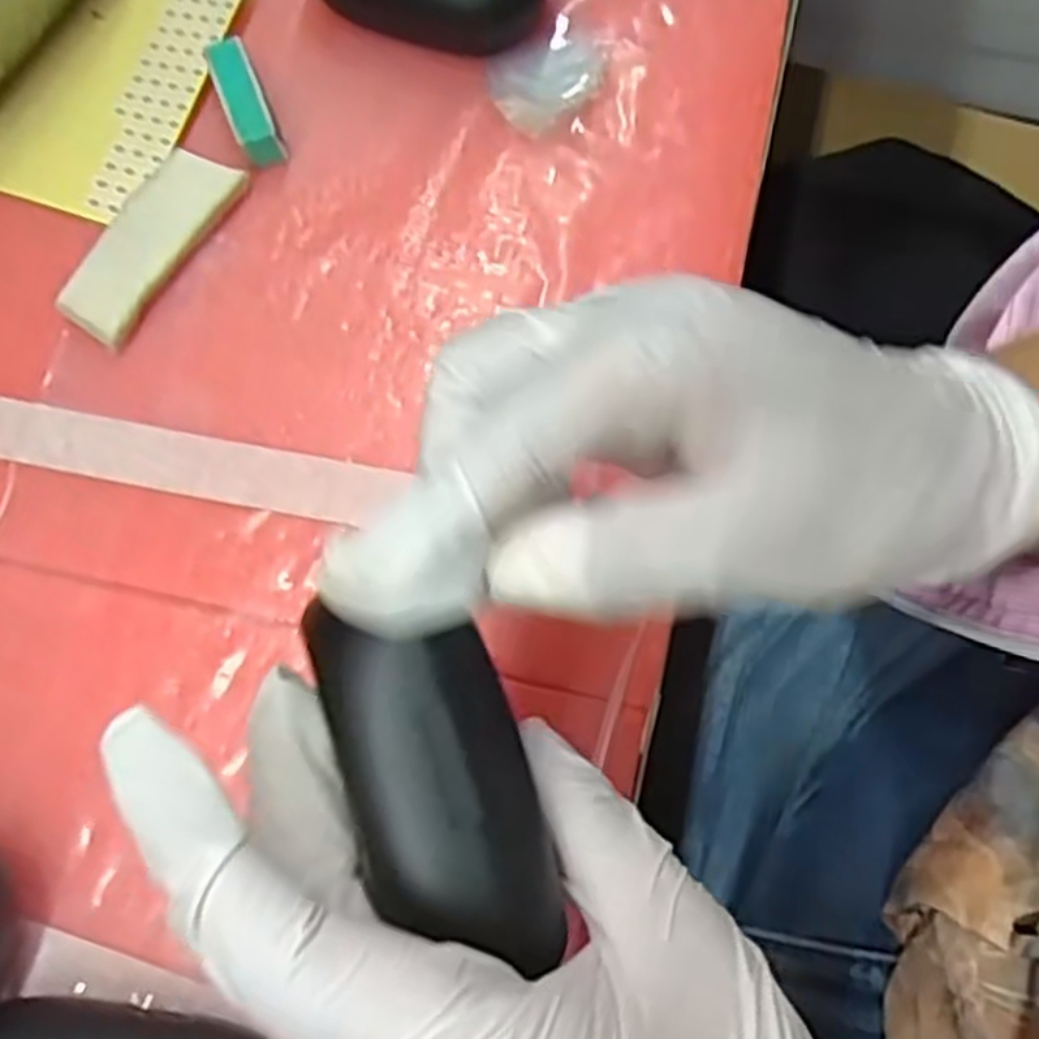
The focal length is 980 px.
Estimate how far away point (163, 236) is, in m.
0.31
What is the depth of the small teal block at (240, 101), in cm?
32.2
